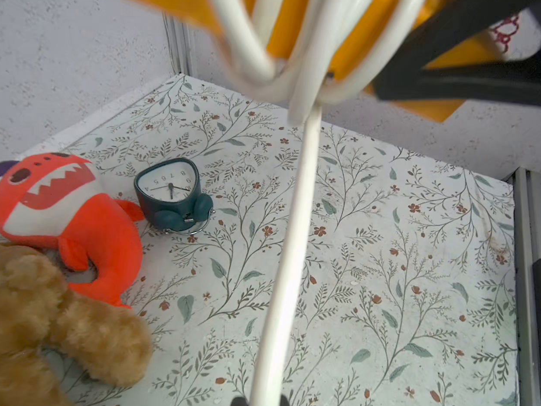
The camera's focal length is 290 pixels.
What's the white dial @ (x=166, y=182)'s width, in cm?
6.9 cm

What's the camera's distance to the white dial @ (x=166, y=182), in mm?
389 mm

